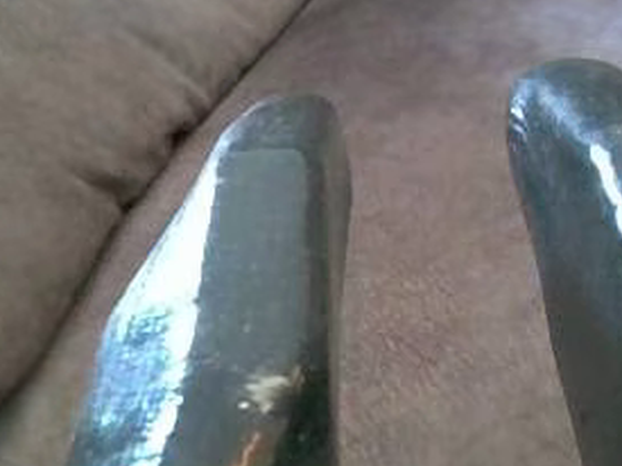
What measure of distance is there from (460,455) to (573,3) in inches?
11.64

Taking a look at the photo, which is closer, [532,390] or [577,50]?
[532,390]

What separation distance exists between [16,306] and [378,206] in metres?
0.145

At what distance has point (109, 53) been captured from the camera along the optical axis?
42.7 cm

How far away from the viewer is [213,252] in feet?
0.213

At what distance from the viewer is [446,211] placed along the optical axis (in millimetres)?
365

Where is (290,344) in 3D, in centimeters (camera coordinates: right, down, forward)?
(-0.1, 0.7, 6.0)

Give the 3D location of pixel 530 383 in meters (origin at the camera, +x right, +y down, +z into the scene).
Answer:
(0.075, 0.051, 0.312)

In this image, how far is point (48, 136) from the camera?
377mm

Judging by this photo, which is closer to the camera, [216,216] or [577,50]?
[216,216]

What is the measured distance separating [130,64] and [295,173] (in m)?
0.381

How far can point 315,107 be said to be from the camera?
0.280 ft

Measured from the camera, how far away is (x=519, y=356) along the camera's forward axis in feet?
1.040

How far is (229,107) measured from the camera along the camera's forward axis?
48.4 centimetres

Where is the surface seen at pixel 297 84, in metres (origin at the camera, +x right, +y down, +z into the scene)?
(-0.008, -0.080, 0.482)

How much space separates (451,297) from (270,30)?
11.26 inches

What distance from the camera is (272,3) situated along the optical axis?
1.899 ft

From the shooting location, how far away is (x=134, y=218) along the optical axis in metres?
0.411

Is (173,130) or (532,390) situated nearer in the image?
(532,390)

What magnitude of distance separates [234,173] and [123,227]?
13.56 inches

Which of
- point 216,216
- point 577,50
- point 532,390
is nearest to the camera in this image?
point 216,216

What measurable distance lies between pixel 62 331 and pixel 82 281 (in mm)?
24

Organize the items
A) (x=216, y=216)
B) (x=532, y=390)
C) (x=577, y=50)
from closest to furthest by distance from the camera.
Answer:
(x=216, y=216) < (x=532, y=390) < (x=577, y=50)
